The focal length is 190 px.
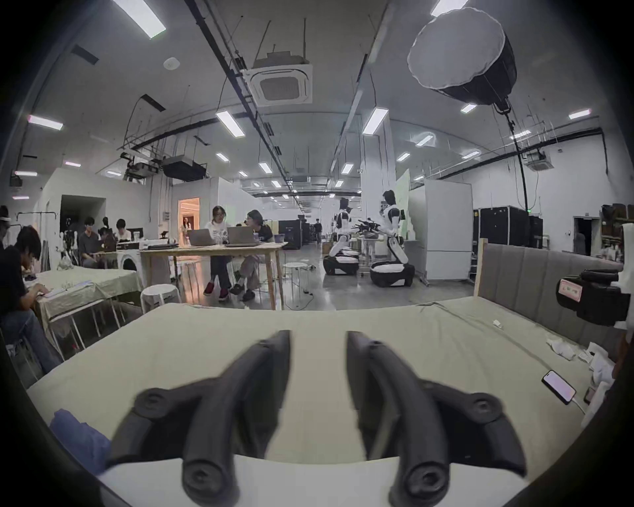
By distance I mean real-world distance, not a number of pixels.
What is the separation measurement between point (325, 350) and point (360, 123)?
23.082 feet

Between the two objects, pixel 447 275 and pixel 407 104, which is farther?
pixel 407 104

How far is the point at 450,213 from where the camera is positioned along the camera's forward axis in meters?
2.60

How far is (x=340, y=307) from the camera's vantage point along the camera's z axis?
211.3cm

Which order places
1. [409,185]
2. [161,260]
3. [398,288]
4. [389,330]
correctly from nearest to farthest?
[389,330], [161,260], [398,288], [409,185]

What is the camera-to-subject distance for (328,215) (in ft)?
25.90

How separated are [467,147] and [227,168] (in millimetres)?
11054

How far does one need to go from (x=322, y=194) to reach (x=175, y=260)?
6782mm

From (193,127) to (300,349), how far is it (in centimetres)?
517.7

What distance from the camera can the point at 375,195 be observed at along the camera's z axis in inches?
217.81

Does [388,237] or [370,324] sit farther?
[388,237]

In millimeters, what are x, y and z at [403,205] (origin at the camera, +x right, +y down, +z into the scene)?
(1710, -971, 3427)

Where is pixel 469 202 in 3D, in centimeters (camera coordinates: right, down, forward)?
(263.5, -89.3, 250.3)

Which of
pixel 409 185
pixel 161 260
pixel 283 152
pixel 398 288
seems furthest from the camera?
pixel 283 152

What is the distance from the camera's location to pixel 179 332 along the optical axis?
600 millimetres

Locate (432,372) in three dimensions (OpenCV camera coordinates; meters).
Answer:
(0.334, 0.347, 0.410)

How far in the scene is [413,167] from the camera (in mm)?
7769

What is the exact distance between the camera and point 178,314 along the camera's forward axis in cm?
76.2

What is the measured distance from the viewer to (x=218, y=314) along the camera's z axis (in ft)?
2.68

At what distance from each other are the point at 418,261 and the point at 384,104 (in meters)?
4.98

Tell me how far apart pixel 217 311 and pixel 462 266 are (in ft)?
11.77

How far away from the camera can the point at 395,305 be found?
2044 millimetres

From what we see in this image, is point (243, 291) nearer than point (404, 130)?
Yes
